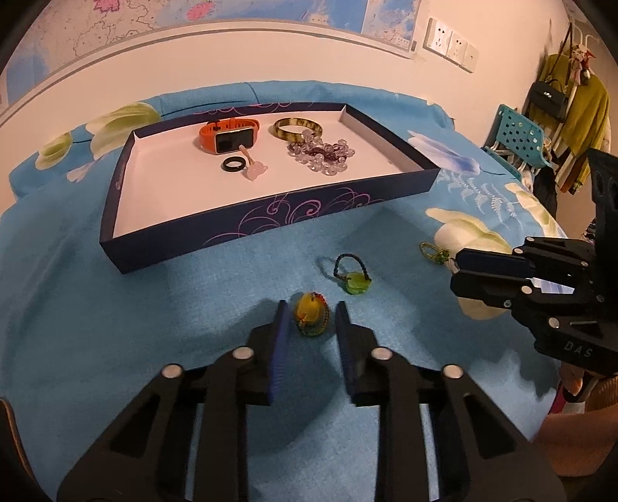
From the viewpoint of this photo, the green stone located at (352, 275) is 0.144 m away.
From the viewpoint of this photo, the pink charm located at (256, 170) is 0.196 m away.
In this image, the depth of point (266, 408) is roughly 0.093 m.
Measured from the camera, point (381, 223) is 0.188 m away.
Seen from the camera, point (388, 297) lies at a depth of 0.144 m.
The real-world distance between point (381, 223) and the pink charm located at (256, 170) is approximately 0.116 m.
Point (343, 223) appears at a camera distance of 0.181 m.
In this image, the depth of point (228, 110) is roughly 0.240 m.
